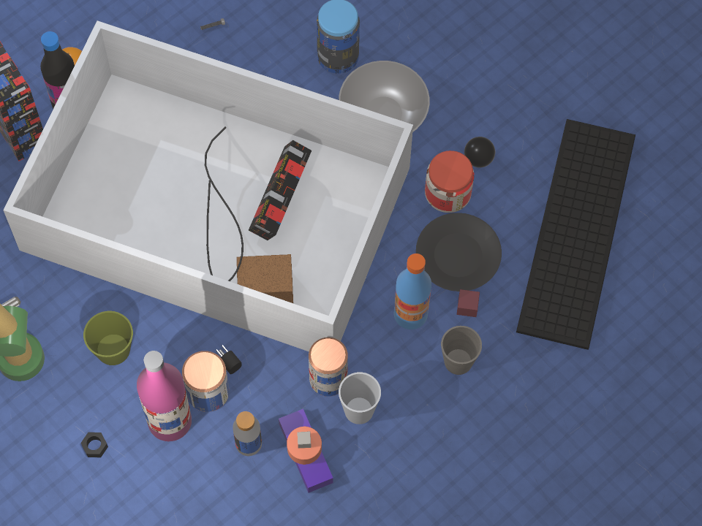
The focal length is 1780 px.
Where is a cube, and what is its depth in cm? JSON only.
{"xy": [468, 303], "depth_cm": 312.4}
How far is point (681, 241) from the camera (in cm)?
321.3
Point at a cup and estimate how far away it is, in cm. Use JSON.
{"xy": [109, 337], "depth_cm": 312.6}
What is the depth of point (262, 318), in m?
3.059
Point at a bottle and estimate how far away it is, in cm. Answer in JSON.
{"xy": [412, 294], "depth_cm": 300.4}
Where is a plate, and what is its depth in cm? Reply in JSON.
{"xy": [459, 251], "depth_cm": 319.7}
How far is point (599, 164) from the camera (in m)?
3.254
